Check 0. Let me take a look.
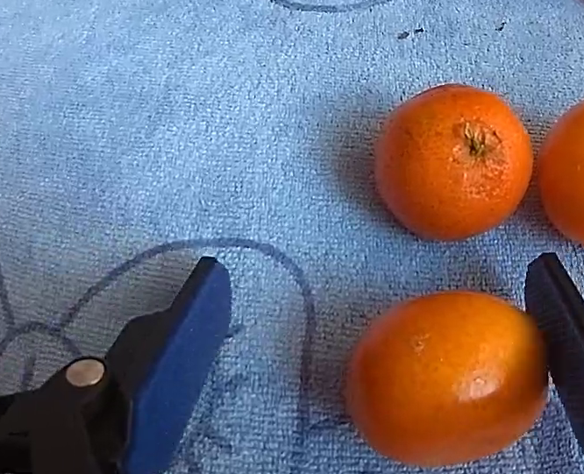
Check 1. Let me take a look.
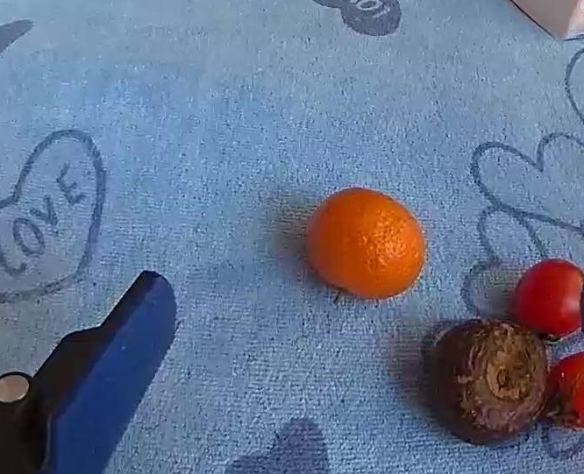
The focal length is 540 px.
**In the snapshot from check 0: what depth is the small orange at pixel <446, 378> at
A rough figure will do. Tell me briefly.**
It's roughly 4 inches from the lens.

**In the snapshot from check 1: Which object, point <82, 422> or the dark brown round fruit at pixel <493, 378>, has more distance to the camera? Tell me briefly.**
the dark brown round fruit at pixel <493, 378>

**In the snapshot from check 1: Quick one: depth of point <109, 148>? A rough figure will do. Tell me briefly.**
8 inches.

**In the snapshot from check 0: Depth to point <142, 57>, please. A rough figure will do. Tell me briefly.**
7 inches from the camera.

